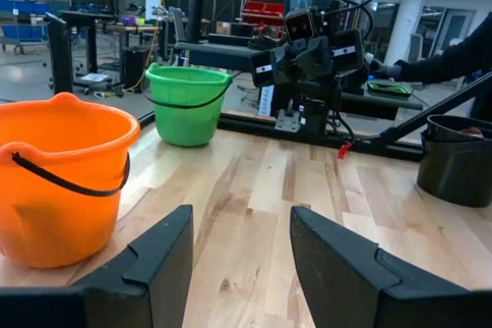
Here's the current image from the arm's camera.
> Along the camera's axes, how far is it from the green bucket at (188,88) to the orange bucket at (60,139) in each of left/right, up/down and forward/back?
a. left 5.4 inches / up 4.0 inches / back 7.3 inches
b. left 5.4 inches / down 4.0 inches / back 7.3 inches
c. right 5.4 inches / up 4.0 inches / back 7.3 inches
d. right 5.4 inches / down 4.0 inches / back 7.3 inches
b
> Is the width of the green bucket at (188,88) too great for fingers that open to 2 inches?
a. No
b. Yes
b
